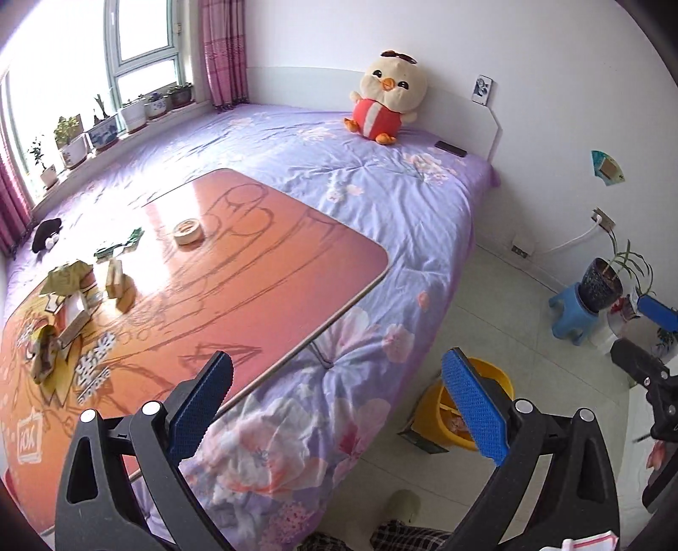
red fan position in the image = No red fan in view
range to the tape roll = 10.5 inches
